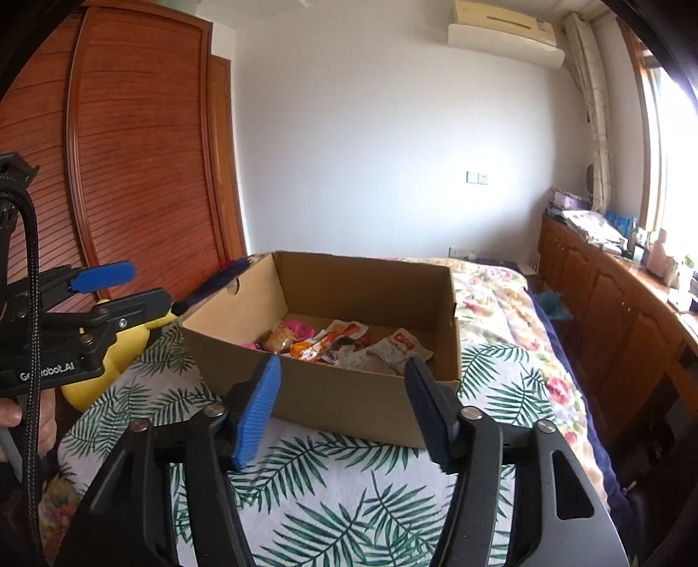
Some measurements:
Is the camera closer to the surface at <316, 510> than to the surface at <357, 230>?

yes

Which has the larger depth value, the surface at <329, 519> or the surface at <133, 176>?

the surface at <133, 176>

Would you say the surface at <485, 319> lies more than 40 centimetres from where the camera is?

yes

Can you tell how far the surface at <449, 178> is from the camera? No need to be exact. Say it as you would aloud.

one hundred seventy-one centimetres

